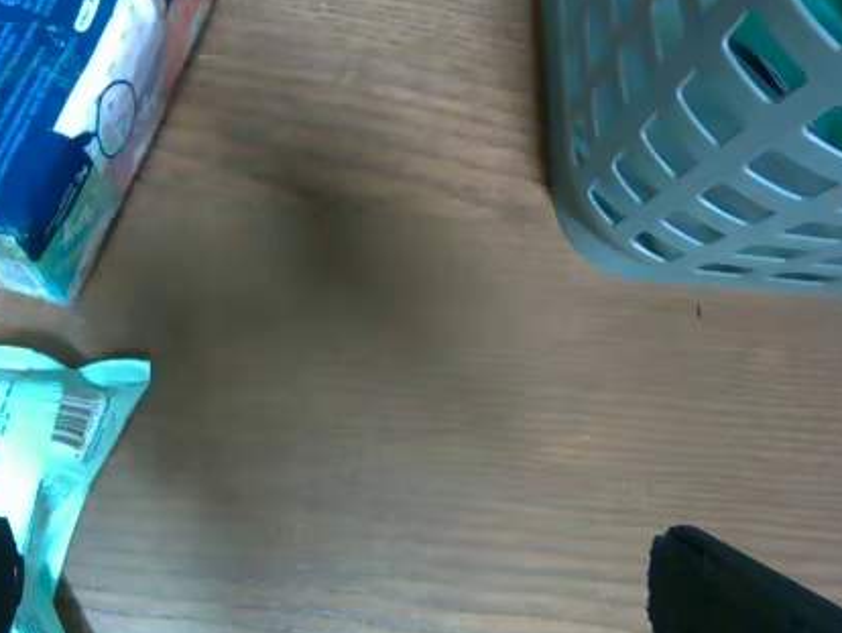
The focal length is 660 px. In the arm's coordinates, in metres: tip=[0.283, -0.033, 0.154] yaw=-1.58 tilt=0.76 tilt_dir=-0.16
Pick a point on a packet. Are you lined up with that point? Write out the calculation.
Packet: at (29, 416)
Where the gripper would land if lowered straight down: (266, 538)
Gap right in the picture ≈ -0.081 m
Gap up in the picture ≈ 0.038 m
Picture right, in the arm's axes = (cos(yaw), sin(yaw)) = (cos(-1.58), sin(-1.58)) = (-0.009, -1.000)
Picture up, in the arm's axes = (-sin(yaw), cos(yaw)) = (1.000, -0.009)
Move = gap right · picture right + gap up · picture up = -0.081 · (-0.009, -1.000) + 0.038 · (1.000, -0.009) = (0.039, 0.081) m
Target = tip + move = (0.283, -0.033) + (0.039, 0.081) = (0.322, 0.048) m
Length of the move = √(0.039² + 0.081²) = 0.090 m
Lined up (within 0.02 m)? 0.090 ≥ 0.02, so no
